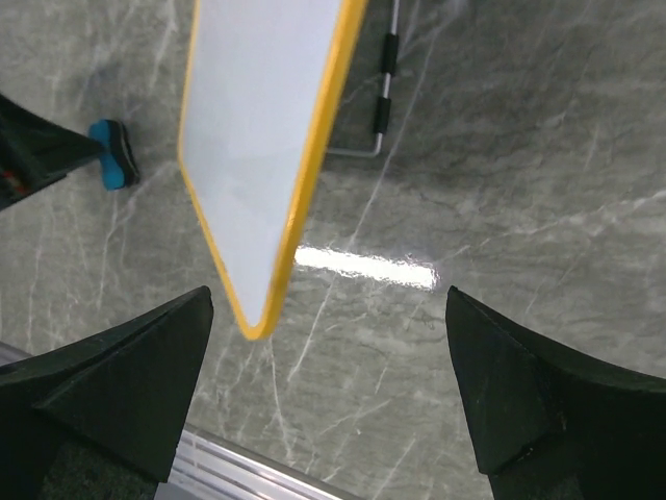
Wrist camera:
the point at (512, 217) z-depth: 28.5 cm
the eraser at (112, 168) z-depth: 42.6 cm
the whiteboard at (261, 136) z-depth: 18.1 cm
